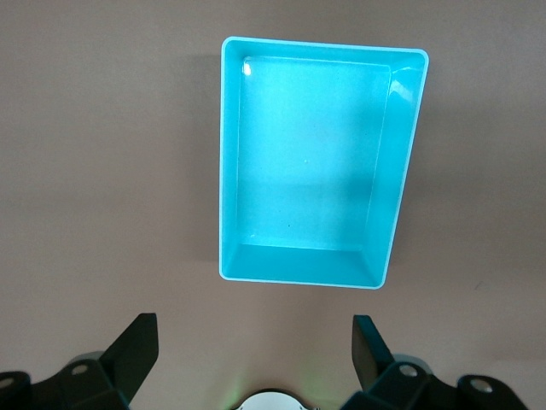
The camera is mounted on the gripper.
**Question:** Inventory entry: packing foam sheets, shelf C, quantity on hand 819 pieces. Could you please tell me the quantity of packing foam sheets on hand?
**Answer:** 819 pieces

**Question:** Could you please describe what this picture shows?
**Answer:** The picture shows an empty light blue container on a plain greyish-brown surface, with two black gripper fingers at the bottom edge.

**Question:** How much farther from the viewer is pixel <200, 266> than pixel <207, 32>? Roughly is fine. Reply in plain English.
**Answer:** Along the optical axis, pixel <200, 266> is offset behind pixel <207, 32> by 125 mm.

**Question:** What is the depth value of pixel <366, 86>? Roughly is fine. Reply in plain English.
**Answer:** The distance between the lens and pixel <366, 86> is 486 mm.

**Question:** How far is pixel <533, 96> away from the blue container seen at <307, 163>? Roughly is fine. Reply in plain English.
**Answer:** The distance separating pixel <533, 96> and the blue container seen at <307, 163> is roughly 349 mm.

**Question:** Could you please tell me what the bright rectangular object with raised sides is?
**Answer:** It is an empty, shallow container, like a tray or bin.

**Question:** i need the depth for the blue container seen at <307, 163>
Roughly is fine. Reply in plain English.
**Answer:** The blue container seen at <307, 163> has a depth from the camera of 525 mm.

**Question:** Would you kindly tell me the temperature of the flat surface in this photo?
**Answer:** I'm sorry, but I can't tell the surface's temperature from a photo.

